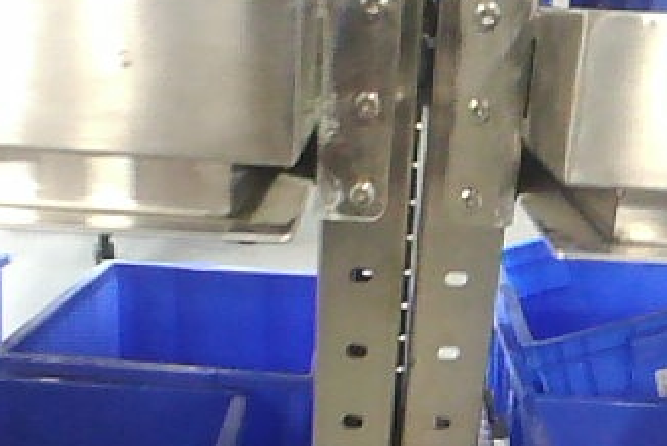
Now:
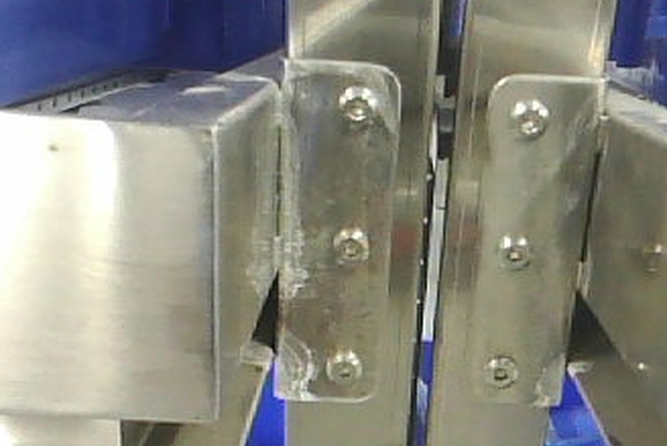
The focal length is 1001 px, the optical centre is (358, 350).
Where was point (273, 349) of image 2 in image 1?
[313, 180]
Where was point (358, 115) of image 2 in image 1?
[374, 10]
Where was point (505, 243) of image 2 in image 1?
[472, 104]
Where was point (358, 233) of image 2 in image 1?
[373, 94]
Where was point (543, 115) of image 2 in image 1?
[497, 12]
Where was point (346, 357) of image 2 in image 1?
[363, 186]
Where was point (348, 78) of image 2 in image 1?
out of view
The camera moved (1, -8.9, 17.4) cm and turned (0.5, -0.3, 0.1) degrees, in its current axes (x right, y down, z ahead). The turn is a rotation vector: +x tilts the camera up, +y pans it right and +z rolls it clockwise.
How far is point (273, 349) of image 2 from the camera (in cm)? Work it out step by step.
In image 1: (313, 180)
Lens distortion: small
With the camera's turn undone = (313, 180) rotated by (-0.5, 0.3, -0.1) degrees = (318, 189)
Disparity in y = 189 - 349 = -160 px
Pixels from centre = 189 - 350 = -161 px
Depth = (focal length * move down - pixels from centre * move ahead) / disparity = (1001 * (-8.9) - (-161) * 17.4) / (-160) = (-8908.9 - (-2801.4)) / (-160) = -6107.5 / (-160) = 38.2 cm
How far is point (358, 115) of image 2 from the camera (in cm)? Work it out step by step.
In image 1: (374, 10)
Lens distortion: small
With the camera's turn undone = (374, 10) rotated by (-0.5, 0.3, -0.1) degrees = (379, 20)
Disparity in y = 20 - 115 = -95 px
Pixels from centre = 20 - 350 = -330 px
Depth = (focal length * move down - pixels from centre * move ahead) / disparity = (1001 * (-8.9) - (-330) * 17.4) / (-95) = (-8908.9 - (-5742)) / (-95) = -3166.9 / (-95) = 33.3 cm
